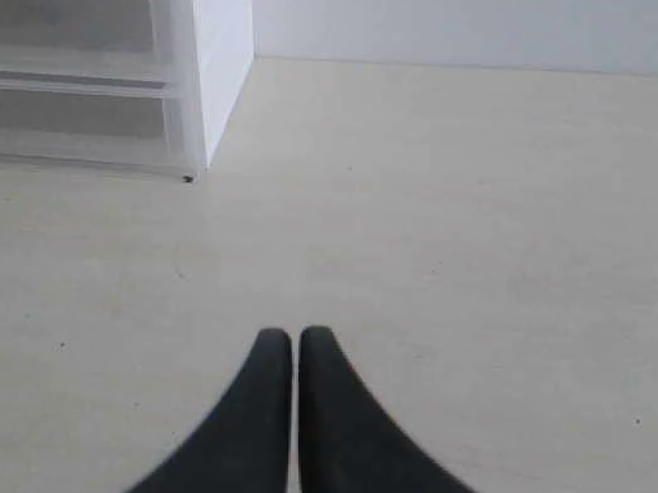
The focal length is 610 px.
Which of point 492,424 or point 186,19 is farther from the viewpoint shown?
point 186,19

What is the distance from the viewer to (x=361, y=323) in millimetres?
357

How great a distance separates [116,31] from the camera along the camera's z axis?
40.2 cm

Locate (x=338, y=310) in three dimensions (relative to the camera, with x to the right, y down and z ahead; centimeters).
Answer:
(0.6, 3.7, 36.5)

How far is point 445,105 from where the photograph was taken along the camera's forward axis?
1.902 feet

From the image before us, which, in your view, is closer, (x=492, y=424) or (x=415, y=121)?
(x=492, y=424)

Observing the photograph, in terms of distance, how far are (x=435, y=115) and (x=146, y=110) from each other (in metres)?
0.26

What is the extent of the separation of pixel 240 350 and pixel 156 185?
177 mm

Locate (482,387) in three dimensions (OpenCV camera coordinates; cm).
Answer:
(7.9, 7.2, 32.8)

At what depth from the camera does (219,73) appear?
1.609 feet

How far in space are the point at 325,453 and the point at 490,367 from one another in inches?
10.85

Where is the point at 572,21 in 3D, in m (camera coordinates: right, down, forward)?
(0.240, -0.223, 0.613)

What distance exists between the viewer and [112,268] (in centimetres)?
38.4

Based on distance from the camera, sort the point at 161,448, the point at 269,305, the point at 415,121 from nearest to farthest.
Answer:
the point at 161,448
the point at 269,305
the point at 415,121

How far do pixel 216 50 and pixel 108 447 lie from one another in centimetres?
30.8

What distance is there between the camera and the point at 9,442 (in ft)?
0.95

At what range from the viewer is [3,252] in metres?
0.39

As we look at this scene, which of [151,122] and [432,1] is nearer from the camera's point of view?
[151,122]

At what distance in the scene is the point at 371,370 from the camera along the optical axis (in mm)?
333

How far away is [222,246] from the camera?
0.41 metres

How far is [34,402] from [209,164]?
232 millimetres

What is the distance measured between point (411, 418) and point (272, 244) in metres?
0.15

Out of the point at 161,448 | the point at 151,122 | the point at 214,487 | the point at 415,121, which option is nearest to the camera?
the point at 214,487
